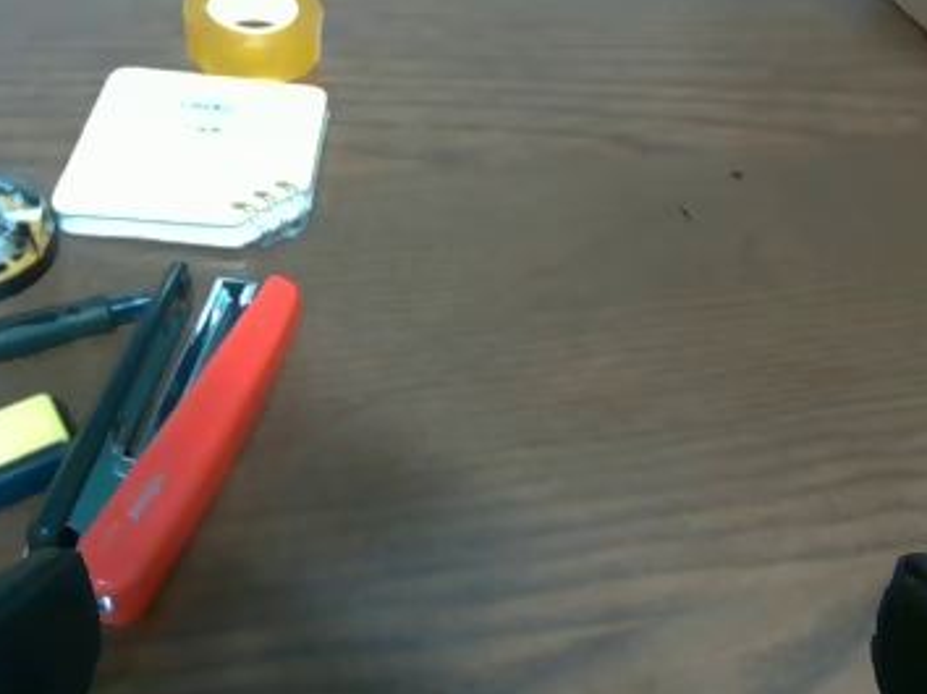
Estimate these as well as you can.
**Question:** Would the notebook need to be nudged right or left to be horizontally centred in the image?
**Answer:** right

**Question:** Is the width of the notebook greater than 16 cm? Reply YES or NO.
**Answer:** NO.

